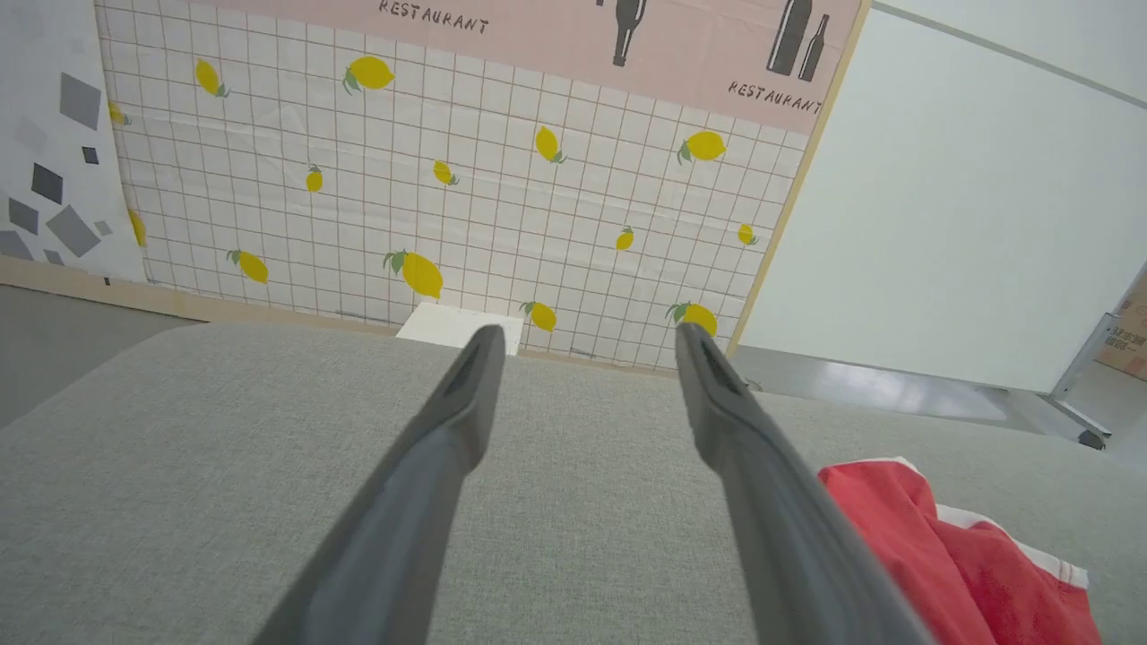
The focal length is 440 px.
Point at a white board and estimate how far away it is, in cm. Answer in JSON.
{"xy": [961, 252], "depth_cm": 105.5}
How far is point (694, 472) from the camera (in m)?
0.30
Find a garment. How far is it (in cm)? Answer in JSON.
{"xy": [993, 592], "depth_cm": 21.0}
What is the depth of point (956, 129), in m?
0.93
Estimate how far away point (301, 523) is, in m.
0.22
